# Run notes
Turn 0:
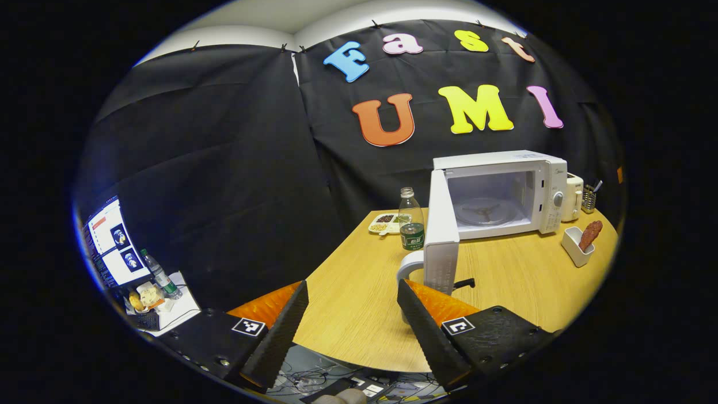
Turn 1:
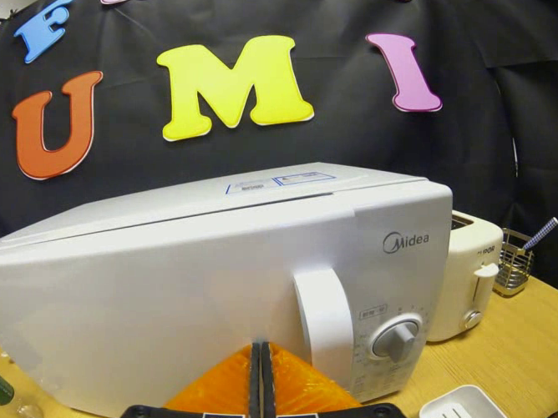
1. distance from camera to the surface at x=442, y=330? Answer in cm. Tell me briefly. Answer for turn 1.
About 23.5 centimeters.
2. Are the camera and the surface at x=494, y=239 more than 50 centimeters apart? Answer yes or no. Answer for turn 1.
No.
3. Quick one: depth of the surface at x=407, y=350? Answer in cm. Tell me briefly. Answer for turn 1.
Around 13.4 centimeters.
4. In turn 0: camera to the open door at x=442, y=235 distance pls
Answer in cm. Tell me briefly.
13.9 centimeters from the camera.
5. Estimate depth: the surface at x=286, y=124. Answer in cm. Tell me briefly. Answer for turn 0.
Somewhere near 75.6 centimeters.
